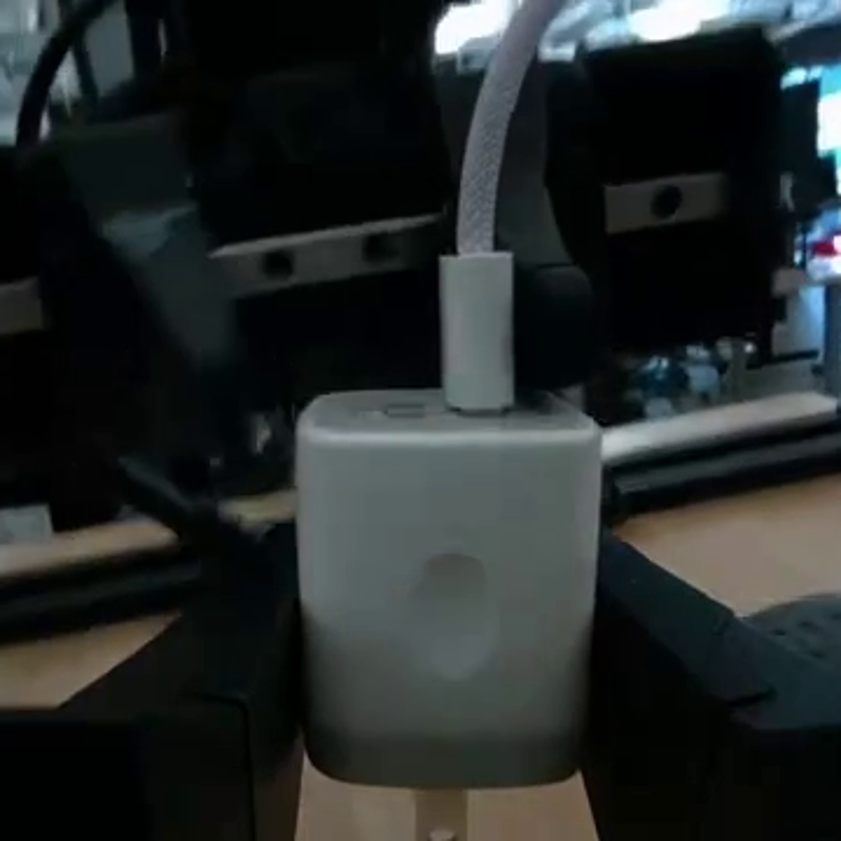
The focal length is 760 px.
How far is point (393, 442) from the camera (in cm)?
8.0
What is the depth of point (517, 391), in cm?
9.0
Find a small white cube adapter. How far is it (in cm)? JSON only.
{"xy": [447, 491], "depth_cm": 7.9}
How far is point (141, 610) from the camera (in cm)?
46.6
